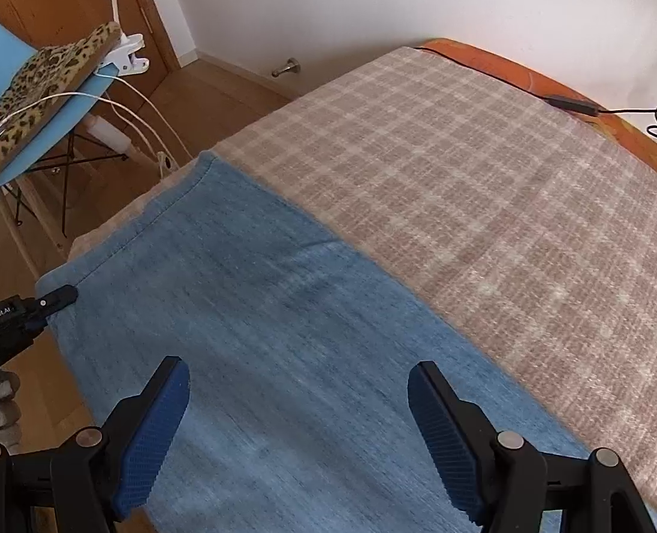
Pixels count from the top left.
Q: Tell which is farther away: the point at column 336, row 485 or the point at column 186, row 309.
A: The point at column 186, row 309
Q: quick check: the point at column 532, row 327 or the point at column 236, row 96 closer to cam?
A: The point at column 532, row 327
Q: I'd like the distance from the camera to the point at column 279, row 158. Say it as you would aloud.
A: Three hundred sixty-five millimetres
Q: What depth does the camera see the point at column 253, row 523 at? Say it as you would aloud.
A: One hundred seventy-nine millimetres
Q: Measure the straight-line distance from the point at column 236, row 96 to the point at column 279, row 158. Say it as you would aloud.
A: Nine hundred eleven millimetres
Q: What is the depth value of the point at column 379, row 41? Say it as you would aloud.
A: Six hundred twenty-nine millimetres
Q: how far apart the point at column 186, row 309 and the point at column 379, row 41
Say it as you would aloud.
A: Six hundred thirty-six millimetres
